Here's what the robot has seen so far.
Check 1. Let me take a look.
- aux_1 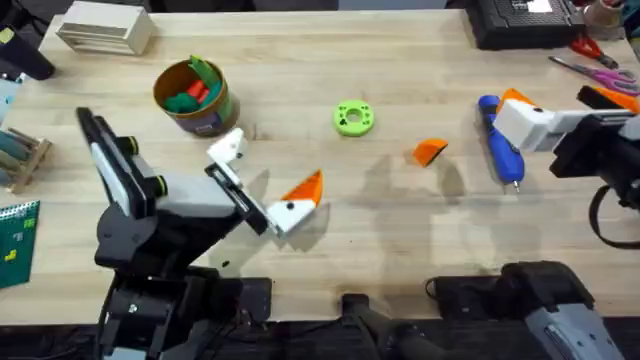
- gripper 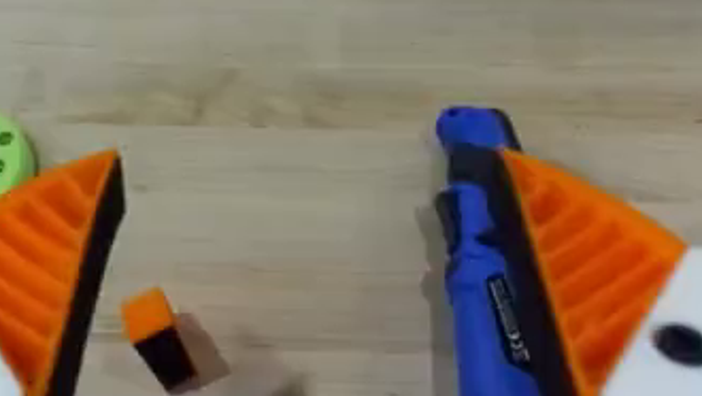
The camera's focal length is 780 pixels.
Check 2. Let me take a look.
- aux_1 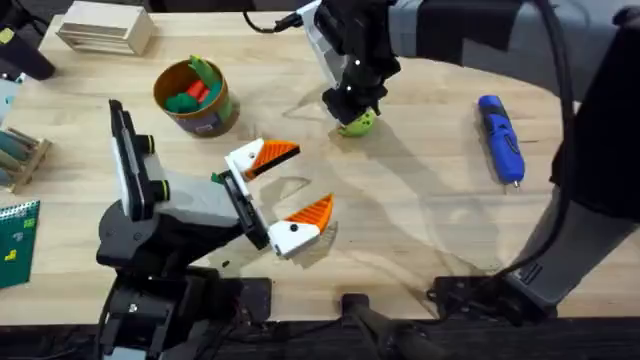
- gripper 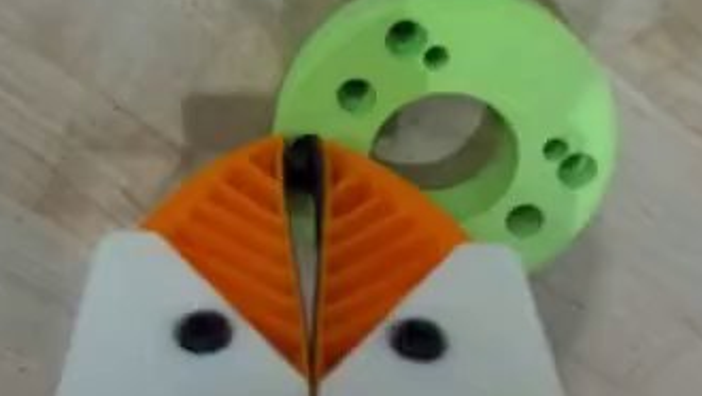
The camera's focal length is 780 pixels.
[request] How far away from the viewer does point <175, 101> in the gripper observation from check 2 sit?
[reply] Roughly 8.2 in
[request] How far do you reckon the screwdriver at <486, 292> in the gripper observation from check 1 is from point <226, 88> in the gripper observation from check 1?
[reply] Roughly 8.2 in
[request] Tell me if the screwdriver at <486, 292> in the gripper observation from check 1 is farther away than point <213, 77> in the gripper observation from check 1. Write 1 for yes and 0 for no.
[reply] 0
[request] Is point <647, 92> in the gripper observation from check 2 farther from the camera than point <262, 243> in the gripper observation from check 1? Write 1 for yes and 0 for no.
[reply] 0
